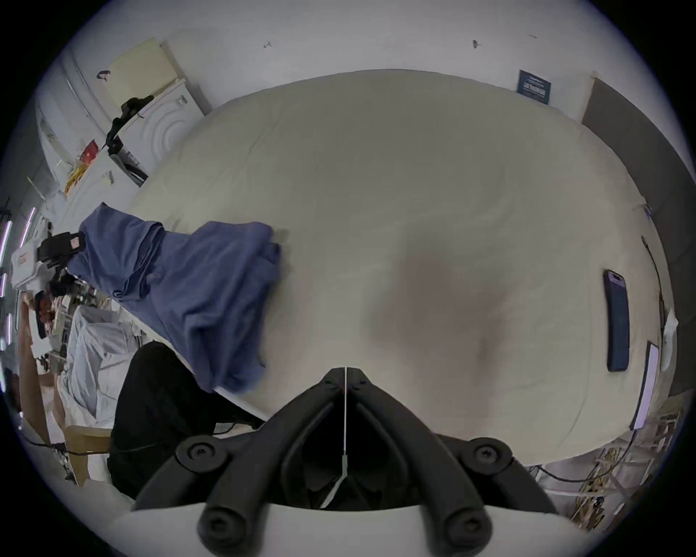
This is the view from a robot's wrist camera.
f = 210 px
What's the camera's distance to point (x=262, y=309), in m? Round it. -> Roughly 0.22 m.
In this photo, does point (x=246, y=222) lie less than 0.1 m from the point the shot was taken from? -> No.
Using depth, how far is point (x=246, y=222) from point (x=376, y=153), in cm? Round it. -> Roughly 23 cm.
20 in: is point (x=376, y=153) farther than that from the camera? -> No.
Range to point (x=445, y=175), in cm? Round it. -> Roughly 24 cm.
